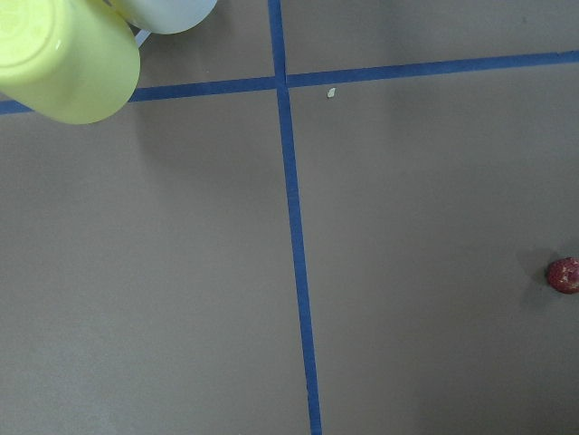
Measured from the camera, the point at x=133, y=206 is 340 millimetres away.
The camera sees the point at x=85, y=136 at a depth of 331 millimetres.
From the lens, the point at x=417, y=82 is about 347 millimetres away.
The image puts the point at x=129, y=353 at a depth of 354 millimetres.
